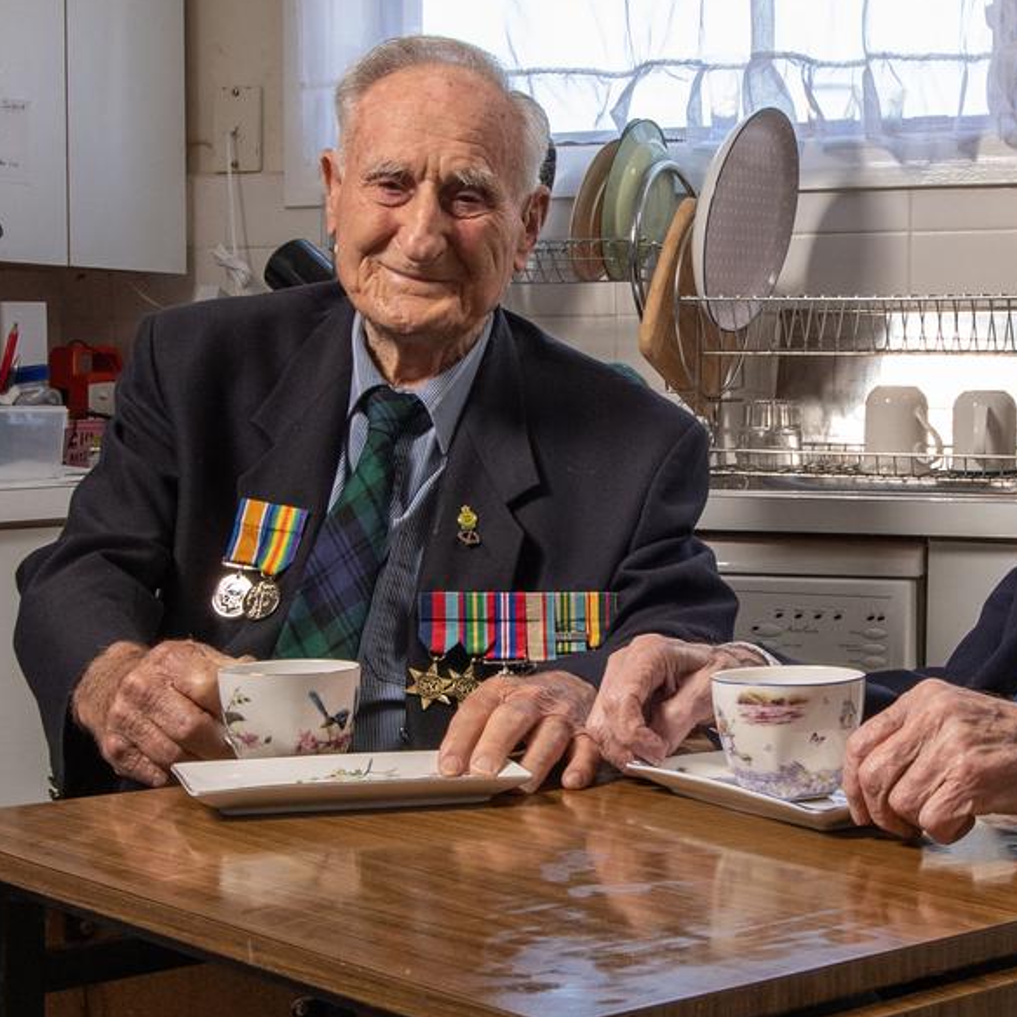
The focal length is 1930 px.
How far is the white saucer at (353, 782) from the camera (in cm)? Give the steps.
Opposite edges: (183, 789), (530, 773)
Physical size ≈ 22.0 cm
Size in the image = √((530 - 183)² + (789 - 773)²) = 347 px
Distance = focal length · physical size / size in the image = 1930 · 22.0 / 347 = 122.4 cm
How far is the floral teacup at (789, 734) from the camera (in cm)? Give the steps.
Opposite edges: (713, 717), (863, 717)
Physical size ≈ 9.2 cm
Size in the image = 863 - 713 = 150 px
Distance = focal length · physical size / size in the image = 1930 · 9.2 / 150 = 118.4 cm
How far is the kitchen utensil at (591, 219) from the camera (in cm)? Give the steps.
Opposite edges: (604, 144), (591, 281)
Physical size ≈ 22.1 cm
Size in the image = √((604 - 591)² + (281 - 144)²) = 138 px
Distance = focal length · physical size / size in the image = 1930 · 22.1 / 138 = 309.1 cm
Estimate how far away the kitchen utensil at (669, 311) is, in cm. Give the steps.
Opposite edges: (684, 200), (688, 400)
Physical size ≈ 29.7 cm
Size in the image = √((688 - 684)² + (400 - 200)²) = 200 px
Distance = focal length · physical size / size in the image = 1930 · 29.7 / 200 = 286.6 cm
